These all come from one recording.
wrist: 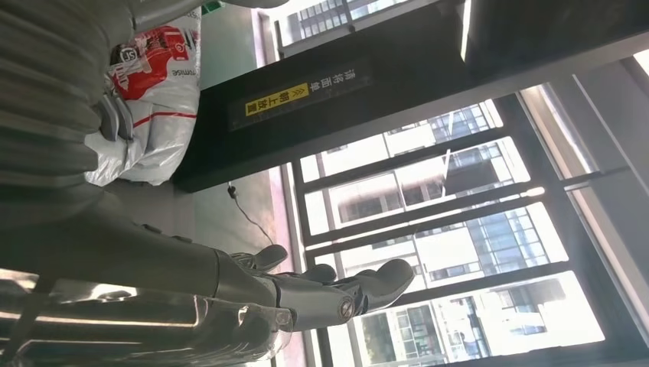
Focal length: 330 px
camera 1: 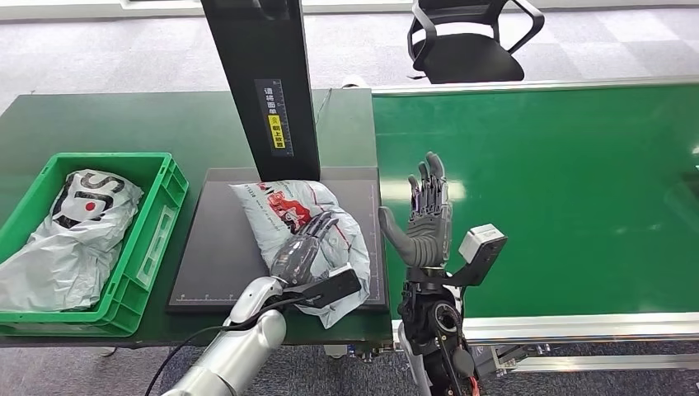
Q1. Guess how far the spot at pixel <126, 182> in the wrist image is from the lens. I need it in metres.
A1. Around 0.370 metres

